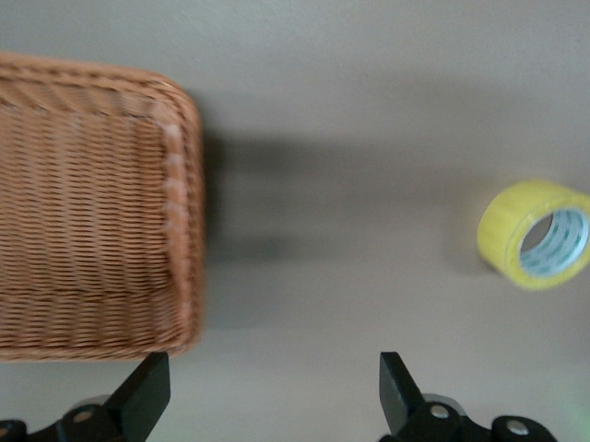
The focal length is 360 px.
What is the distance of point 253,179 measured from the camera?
33.4 centimetres

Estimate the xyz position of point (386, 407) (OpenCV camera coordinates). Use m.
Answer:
(0.034, 0.071, 0.137)

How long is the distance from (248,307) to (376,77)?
0.863 feet

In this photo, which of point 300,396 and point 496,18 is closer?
point 496,18

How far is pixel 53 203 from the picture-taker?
0.314 m

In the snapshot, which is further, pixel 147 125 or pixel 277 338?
pixel 277 338

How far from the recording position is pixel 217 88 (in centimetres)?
29.9

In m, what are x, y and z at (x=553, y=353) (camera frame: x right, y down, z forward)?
(0.354, 0.177, 0.490)

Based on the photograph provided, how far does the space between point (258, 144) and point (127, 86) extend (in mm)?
116

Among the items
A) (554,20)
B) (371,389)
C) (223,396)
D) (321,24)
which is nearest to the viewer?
(321,24)

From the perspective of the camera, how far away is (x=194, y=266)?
30.0 cm

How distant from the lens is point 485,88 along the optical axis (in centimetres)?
33.2

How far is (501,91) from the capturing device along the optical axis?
0.335m

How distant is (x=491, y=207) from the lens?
0.381 meters

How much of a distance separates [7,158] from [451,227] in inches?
16.64

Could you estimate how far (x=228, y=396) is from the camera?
43.7 centimetres

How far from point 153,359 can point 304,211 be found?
0.234 m
